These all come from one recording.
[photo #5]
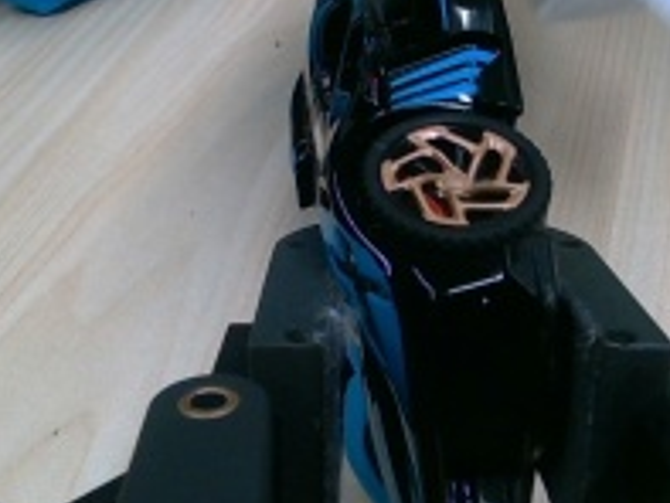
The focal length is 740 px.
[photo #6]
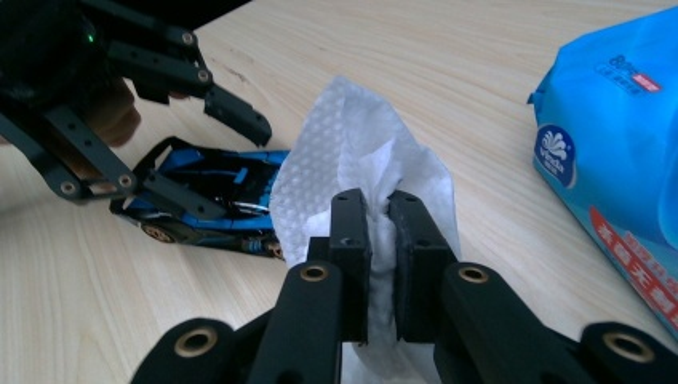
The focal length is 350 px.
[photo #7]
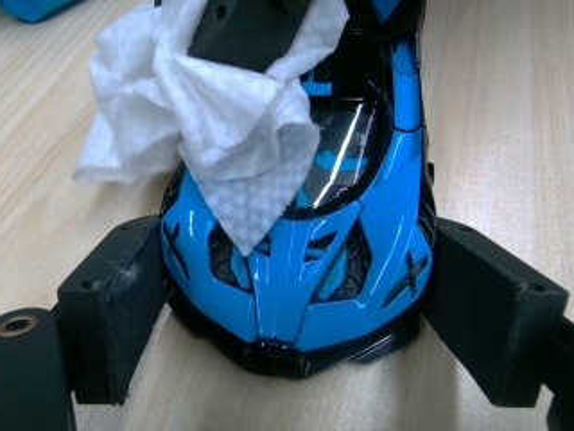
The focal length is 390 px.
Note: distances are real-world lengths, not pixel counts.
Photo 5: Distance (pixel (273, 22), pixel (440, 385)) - 0.166 m
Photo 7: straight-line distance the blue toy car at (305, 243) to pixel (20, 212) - 0.104 m
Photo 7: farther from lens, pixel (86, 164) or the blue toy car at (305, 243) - Pixel (86, 164)
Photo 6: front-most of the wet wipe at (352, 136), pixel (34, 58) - The wet wipe at (352, 136)
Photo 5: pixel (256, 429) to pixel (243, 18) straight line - 0.181 m
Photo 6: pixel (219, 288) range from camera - 0.194 m
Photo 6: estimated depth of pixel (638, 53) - 0.151 m
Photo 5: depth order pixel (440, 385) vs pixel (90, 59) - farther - Pixel (90, 59)
